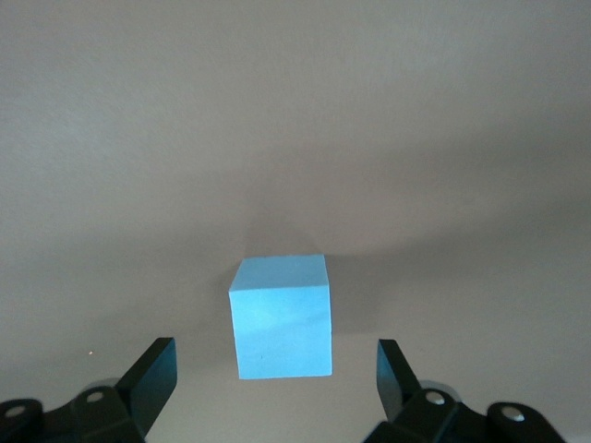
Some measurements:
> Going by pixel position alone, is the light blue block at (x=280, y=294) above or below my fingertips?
Above.
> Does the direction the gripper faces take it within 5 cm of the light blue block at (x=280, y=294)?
Yes.
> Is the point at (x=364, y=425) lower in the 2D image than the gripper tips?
Yes.
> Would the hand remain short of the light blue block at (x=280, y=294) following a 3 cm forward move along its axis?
Yes.
